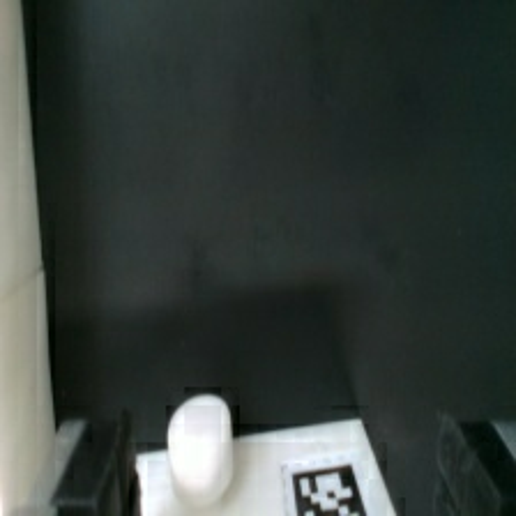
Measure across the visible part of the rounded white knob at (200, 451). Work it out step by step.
Physical span: about 1.8 cm
Edges: (169, 451), (231, 451)
Apparent span = 231 - 169 = 62 px
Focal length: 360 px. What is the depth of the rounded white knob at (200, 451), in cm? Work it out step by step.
Distance = focal length * physical span / apparent span = 360 * 1.8 / 62 = 10.5 cm
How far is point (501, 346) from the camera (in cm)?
13.4
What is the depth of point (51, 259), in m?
0.123
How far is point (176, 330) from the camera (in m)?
0.128
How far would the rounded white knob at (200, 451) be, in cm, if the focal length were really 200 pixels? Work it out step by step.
Distance = focal length * physical span / apparent span = 200 * 1.8 / 62 = 5.8 cm
